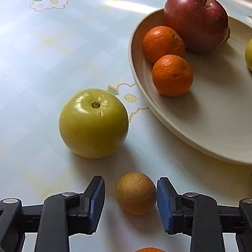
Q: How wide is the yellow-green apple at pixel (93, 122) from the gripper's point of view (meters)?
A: 0.05 m
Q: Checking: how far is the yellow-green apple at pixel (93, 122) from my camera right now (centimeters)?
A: 16 cm
